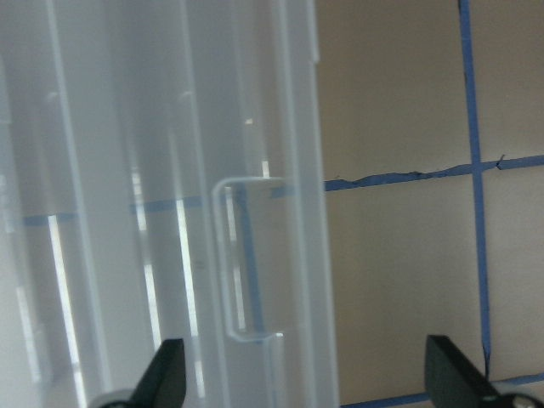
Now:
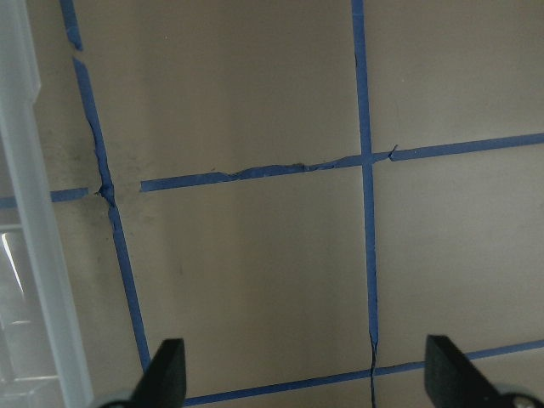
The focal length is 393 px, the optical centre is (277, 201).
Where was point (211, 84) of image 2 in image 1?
[338, 100]
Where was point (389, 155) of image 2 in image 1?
[497, 164]
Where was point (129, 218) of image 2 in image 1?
[259, 223]
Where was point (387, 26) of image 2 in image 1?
[492, 49]
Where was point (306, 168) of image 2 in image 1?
[421, 176]
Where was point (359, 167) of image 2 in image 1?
[470, 175]
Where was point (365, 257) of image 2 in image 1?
[476, 263]
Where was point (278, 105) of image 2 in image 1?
[396, 118]
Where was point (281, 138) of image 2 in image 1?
[399, 148]
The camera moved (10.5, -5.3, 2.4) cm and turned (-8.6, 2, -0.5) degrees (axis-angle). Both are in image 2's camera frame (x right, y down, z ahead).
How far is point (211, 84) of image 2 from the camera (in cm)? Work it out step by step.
Match in image 1: (338, 100)
Lens distortion: small
Without the rotation = (338, 100) rotated by (8.6, -2, 0.5) degrees = (328, 35)
Parallax in x = 328 - 211 = 117 px
Pixels from centre = 328 - 277 = 51 px
Depth = (focal length * move right - pixels from centre * move ahead) / parallax = (393 * 10.5 - 51 * 2.4) / 117 = (4126.5 - 122.4) / 117 = 4004.1 / 117 = 34.2 cm
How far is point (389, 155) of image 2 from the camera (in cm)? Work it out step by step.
Match in image 1: (497, 164)
Lens distortion: small
Without the rotation = (497, 164) rotated by (8.6, -2, 0.5) degrees = (485, 106)
Parallax in x = 485 - 389 = 96 px
Pixels from centre = 485 - 277 = 208 px
Depth = (focal length * move right - pixels from centre * move ahead) / parallax = (393 * 10.5 - 208 * 2.4) / 96 = (4126.5 - 499.2) / 96 = 3627.3 / 96 = 37.8 cm
